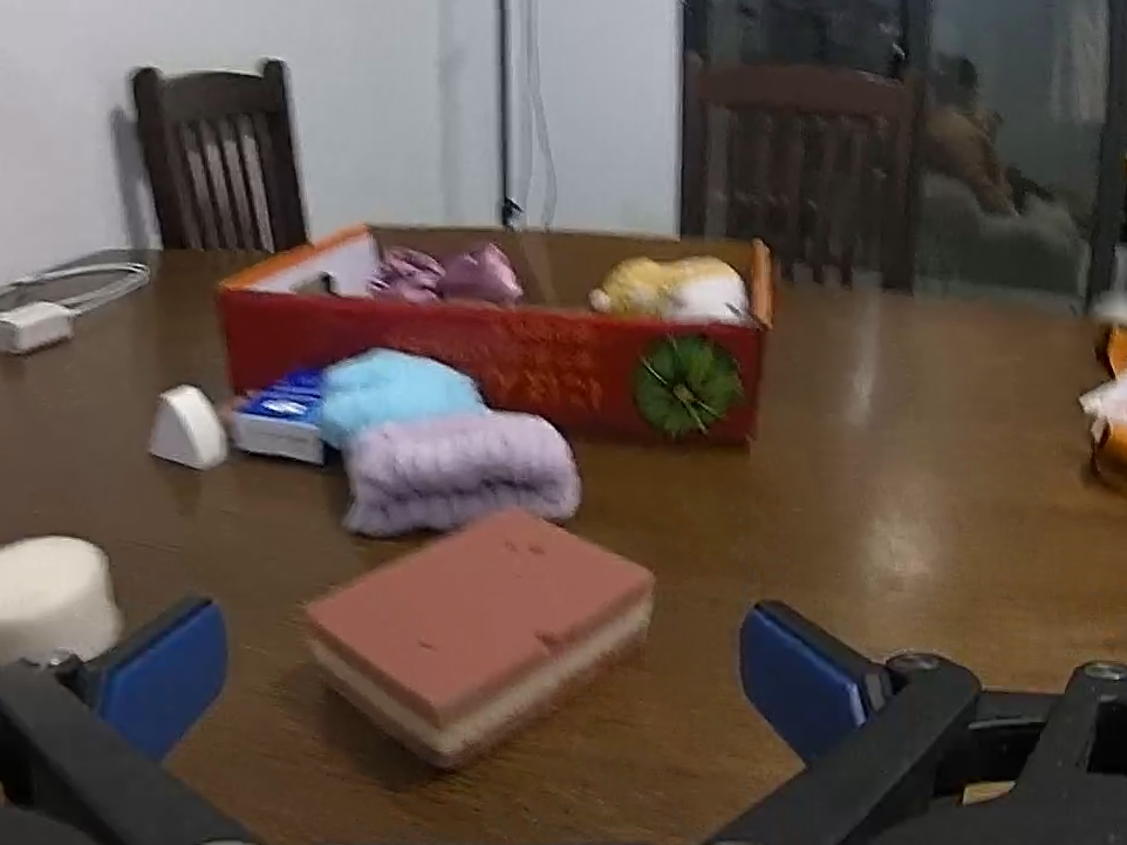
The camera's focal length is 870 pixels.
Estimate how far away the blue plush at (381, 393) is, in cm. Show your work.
Physical size ≈ 7.5 cm
Edge pixels: (321, 408), (460, 374)
Size in pixels = √((460 - 321)² + (408 - 374)²) = 143 px
Distance = focal length × physical size / size in pixels = 870 × 7.5 / 143 = 45.6 cm
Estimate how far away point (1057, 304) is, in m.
1.966
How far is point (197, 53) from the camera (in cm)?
118.9
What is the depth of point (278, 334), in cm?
51.3
